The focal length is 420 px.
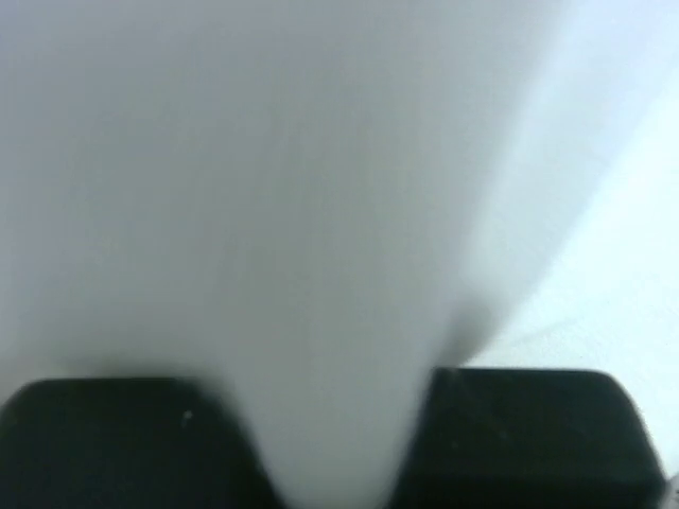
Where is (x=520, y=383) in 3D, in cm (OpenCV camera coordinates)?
(1.6, 1.1, 3.6)

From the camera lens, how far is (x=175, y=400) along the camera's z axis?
1.36 inches

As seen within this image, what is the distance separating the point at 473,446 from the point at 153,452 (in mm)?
24

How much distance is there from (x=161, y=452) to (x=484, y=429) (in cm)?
2.4

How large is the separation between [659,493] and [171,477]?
0.035 metres

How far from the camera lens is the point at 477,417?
32mm

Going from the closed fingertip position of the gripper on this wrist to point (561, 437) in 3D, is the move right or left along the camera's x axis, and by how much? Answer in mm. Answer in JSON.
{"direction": "right", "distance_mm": 20}

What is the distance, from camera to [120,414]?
0.107 feet

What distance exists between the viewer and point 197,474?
0.030 m

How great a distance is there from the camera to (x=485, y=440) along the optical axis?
3.1 cm

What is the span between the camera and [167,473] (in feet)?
0.098

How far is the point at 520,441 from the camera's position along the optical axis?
0.031m

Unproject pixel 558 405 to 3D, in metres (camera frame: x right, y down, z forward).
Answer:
(0.017, 0.012, 0.033)

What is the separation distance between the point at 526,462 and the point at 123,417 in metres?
0.031

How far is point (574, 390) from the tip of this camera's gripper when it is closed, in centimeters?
11.7

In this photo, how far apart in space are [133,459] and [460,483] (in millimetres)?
24

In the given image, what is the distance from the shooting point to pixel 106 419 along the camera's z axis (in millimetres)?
32

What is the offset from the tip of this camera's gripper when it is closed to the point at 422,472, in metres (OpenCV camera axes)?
(0.010, -0.002, -0.118)

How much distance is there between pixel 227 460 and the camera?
30 mm

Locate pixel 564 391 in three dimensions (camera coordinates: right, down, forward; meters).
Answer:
(0.019, 0.011, 0.034)
